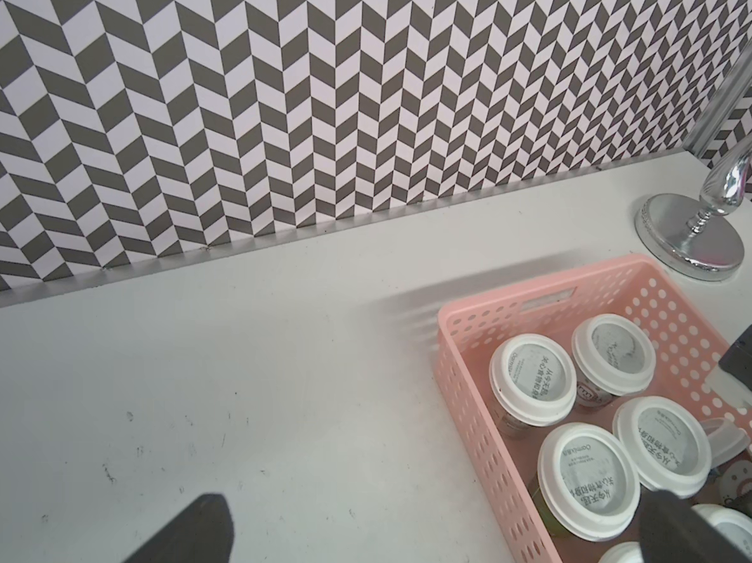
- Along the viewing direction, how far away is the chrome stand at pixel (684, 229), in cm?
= 60.4
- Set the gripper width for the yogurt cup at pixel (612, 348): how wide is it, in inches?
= 2.8
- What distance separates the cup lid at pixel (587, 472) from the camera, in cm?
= 31.0
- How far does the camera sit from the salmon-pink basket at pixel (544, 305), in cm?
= 43.7
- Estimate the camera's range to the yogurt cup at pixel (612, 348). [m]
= 0.382
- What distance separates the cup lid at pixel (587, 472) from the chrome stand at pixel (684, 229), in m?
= 0.432
